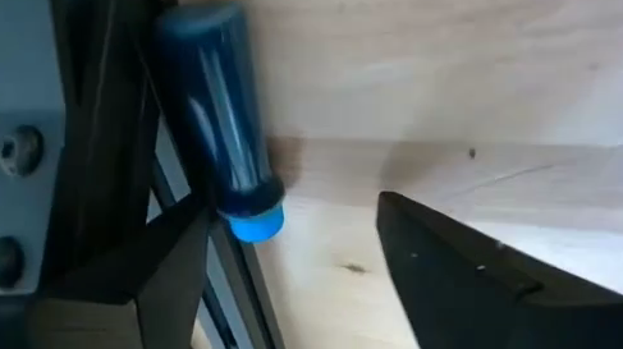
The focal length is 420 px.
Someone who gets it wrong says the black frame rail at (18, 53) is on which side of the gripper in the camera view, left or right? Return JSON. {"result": "right"}
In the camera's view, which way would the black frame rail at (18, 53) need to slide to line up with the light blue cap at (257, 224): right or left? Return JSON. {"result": "right"}
